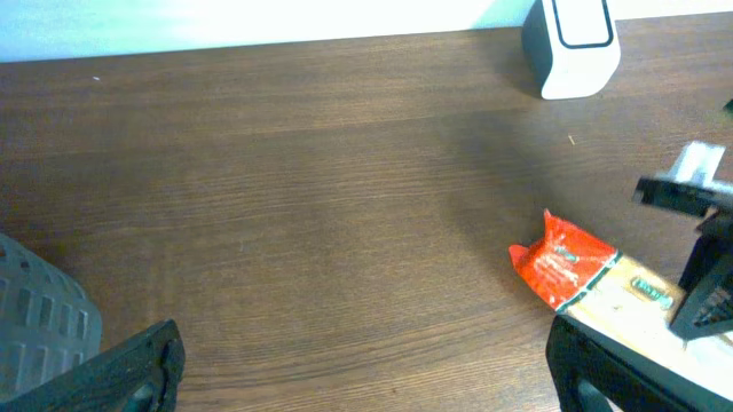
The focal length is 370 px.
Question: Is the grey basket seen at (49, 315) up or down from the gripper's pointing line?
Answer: down

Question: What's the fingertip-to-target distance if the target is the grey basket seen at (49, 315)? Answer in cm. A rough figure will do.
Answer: 28

